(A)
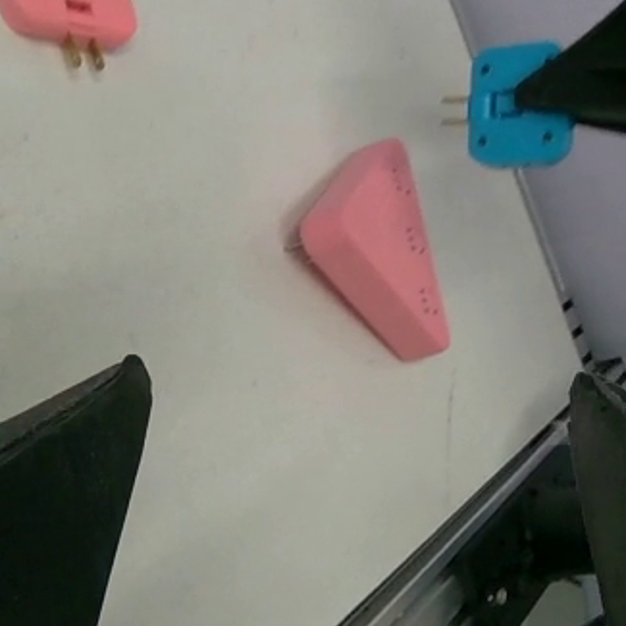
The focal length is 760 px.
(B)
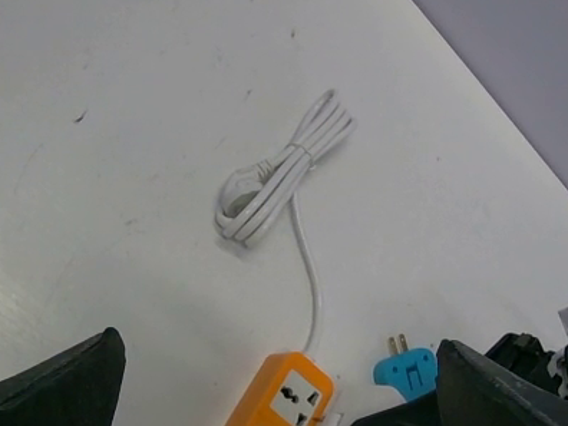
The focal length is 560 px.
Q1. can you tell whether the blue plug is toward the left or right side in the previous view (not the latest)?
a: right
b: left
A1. a

